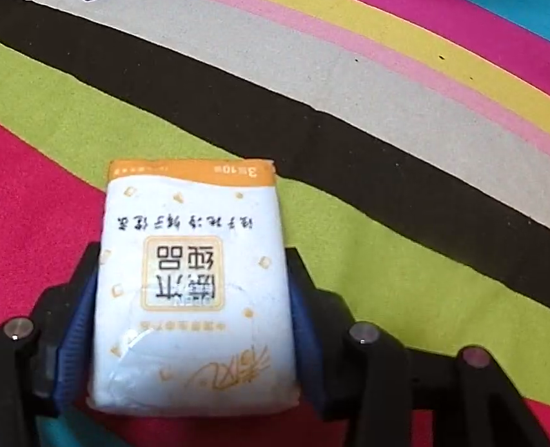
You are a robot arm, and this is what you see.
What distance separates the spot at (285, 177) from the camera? Somewhere near 6.3 in.
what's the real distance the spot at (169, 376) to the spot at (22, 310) 2.5 in or so.
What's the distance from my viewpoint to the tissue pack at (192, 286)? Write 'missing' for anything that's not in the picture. Its depth is about 3.6 in.
